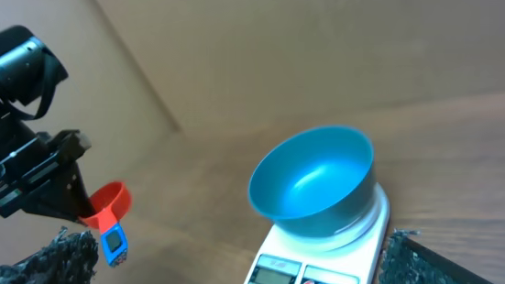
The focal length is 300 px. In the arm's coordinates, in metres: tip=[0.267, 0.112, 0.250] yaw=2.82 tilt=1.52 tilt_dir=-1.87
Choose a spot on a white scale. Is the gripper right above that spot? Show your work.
White scale: at (310, 271)
Going straight down, the gripper lands: below the picture
Gap right in the picture ≈ -0.031 m
Gap up in the picture ≈ 0.172 m
Picture right, in the arm's axes = (cos(yaw), sin(yaw)) = (cos(2.82), sin(2.82)) = (-0.949, 0.316)
Picture up, in the arm's axes = (-sin(yaw), cos(yaw)) = (-0.316, -0.949)
Move = gap right * picture right + gap up * picture up = -0.031 * (-0.949, 0.316) + 0.172 * (-0.316, -0.949) = (-0.025, -0.173) m
Goal = tip + move = (0.267, 0.112) + (-0.025, -0.173) = (0.242, -0.061) m
Distance to move = sqrt((-0.025)^2 + (-0.173)^2) = 0.175 m
Lined up (within 0.02 m)? 0.175 >= 0.02, so no
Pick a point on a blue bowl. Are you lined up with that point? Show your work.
Blue bowl: at (312, 181)
Going straight down, the gripper lands: below the picture
Gap right in the picture ≈ 0.008 m
Gap up in the picture ≈ 0.297 m
Picture right, in the arm's axes = (cos(yaw), sin(yaw)) = (cos(2.82), sin(2.82)) = (-0.949, 0.316)
Picture up, in the arm's axes = (-sin(yaw), cos(yaw)) = (-0.316, -0.949)
Move = gap right * picture right + gap up * picture up = 0.008 * (-0.949, 0.316) + 0.297 * (-0.316, -0.949) = (-0.101, -0.279) m
Goal = tip + move = (0.267, 0.112) + (-0.101, -0.279) = (0.166, -0.167) m
Distance to move = sqrt((-0.101)^2 + (-0.279)^2) = 0.297 m
Lined up (within 0.02 m)? 0.297 >= 0.02, so no
